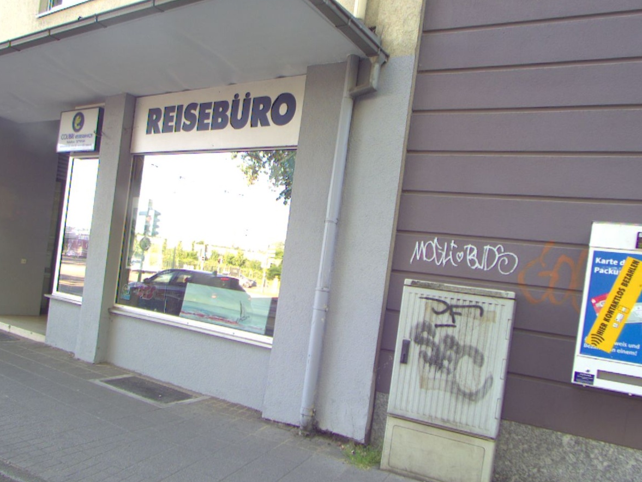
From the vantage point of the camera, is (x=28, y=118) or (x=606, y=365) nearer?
(x=606, y=365)

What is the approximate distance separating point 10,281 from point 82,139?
3.32 m

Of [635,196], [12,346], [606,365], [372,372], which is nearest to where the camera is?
[606,365]

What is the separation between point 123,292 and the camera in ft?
21.0

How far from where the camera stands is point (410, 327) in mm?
3977

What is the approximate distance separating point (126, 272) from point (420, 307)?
4.02 metres

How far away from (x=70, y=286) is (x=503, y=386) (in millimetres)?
5758

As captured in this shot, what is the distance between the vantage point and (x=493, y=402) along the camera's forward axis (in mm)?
3715

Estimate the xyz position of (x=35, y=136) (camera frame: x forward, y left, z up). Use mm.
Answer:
(8786, 4781, 1696)

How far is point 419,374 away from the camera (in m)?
3.93

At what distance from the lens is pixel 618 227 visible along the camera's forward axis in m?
3.67

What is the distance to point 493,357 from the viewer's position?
12.3ft

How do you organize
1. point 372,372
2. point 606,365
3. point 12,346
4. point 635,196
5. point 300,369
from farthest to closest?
point 12,346
point 300,369
point 372,372
point 635,196
point 606,365

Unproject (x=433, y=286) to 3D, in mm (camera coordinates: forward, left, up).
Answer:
(3958, -806, -321)

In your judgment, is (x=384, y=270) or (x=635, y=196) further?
(x=384, y=270)

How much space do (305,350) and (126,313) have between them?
2.63 m

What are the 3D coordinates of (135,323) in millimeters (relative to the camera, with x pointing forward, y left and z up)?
(6112, 2184, -933)

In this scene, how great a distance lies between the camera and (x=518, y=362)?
397cm

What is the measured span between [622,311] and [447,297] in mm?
1060

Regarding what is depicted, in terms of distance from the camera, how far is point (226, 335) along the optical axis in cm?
532

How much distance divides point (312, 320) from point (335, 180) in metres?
1.17

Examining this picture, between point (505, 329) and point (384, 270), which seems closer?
point (505, 329)

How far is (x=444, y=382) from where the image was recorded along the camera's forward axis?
3858 mm
